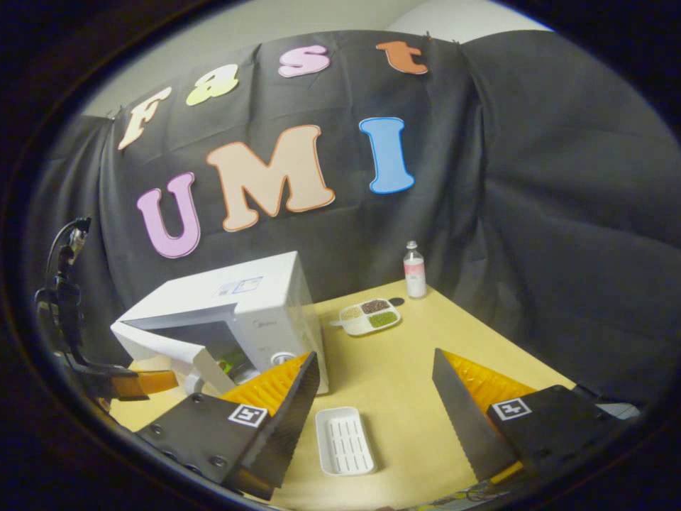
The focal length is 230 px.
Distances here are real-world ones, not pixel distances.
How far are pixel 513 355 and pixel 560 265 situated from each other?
17.13 inches

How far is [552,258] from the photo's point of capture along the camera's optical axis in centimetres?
49.0

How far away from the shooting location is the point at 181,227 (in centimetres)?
62.9

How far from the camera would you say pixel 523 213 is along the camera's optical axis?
1.905 feet

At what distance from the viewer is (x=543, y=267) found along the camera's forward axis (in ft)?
1.757

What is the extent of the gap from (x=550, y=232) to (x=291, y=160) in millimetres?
860

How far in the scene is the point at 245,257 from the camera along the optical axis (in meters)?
0.697

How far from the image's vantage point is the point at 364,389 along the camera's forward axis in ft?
1.165

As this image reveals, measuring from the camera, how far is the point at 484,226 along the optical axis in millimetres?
763

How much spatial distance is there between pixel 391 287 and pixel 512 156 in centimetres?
69.9

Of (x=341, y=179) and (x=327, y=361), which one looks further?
(x=341, y=179)

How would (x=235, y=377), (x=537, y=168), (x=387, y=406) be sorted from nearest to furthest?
(x=387, y=406), (x=235, y=377), (x=537, y=168)

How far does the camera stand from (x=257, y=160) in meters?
0.612

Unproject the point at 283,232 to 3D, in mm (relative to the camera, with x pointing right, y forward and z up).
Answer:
(-179, 693, 81)

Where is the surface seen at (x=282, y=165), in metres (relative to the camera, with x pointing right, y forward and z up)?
(-0.183, 0.630, 0.307)

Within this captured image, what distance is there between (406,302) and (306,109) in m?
0.761

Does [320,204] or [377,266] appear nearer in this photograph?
[320,204]

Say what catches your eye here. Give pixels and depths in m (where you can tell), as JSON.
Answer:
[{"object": "yellow wooden tabletop", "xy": [399, 376], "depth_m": 0.368}, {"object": "small bottle", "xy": [414, 270], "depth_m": 0.611}, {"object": "white microwave", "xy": [250, 305], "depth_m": 0.292}, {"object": "white ribbed tray", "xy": [344, 440]}, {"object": "divided food dish", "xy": [370, 316], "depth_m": 0.586}]
